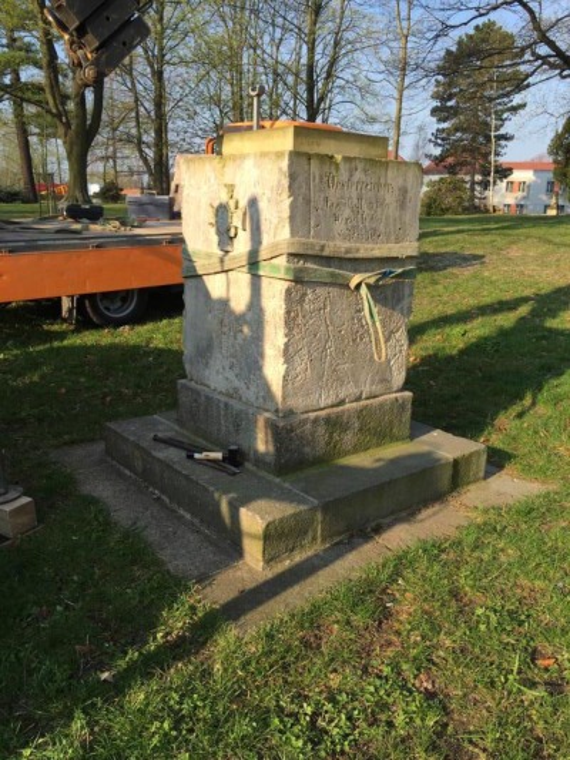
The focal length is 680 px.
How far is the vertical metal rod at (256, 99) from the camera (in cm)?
379.7
